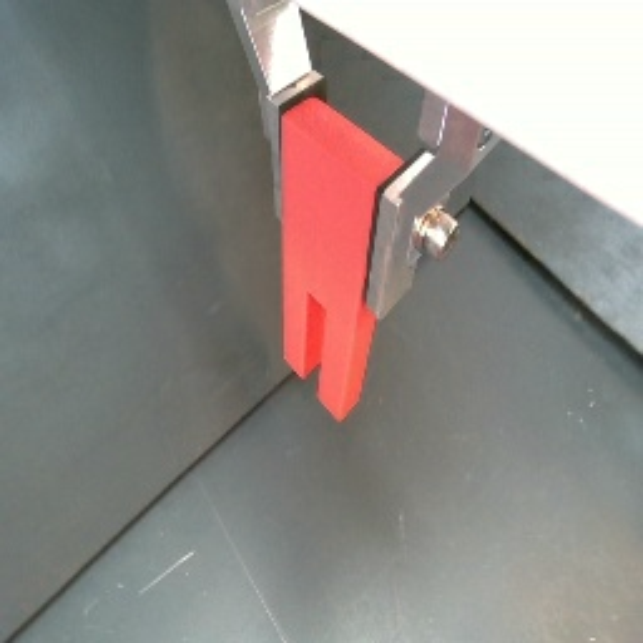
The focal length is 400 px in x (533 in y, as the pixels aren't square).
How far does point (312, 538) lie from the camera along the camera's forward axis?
210 millimetres

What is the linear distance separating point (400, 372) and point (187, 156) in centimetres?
15.8

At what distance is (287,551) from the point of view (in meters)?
0.207

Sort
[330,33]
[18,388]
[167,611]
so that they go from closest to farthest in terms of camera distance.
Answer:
1. [18,388]
2. [167,611]
3. [330,33]

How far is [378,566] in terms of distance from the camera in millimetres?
206

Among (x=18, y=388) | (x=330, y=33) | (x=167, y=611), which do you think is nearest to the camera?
(x=18, y=388)

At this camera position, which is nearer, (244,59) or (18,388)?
(18,388)

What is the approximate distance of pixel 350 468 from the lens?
0.226 metres

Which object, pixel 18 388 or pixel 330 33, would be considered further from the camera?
pixel 330 33

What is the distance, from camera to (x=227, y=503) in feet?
0.709

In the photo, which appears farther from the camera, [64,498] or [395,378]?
[395,378]

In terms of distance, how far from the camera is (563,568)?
0.682 ft

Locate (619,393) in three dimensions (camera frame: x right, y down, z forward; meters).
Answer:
(0.197, 0.033, 0.251)

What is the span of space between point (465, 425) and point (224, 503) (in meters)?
0.146

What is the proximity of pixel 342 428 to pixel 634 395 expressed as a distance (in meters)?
0.190

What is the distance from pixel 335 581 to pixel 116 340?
14.3cm

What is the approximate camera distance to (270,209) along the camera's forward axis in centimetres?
22.3

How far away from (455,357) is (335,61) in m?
0.159

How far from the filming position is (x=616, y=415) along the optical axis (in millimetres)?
245

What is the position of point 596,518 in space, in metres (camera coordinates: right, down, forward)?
(0.159, 0.082, 0.219)

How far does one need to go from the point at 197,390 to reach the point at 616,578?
236mm

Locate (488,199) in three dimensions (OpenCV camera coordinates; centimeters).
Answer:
(13.5, -7.2, 30.3)

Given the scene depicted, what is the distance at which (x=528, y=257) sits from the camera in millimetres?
293
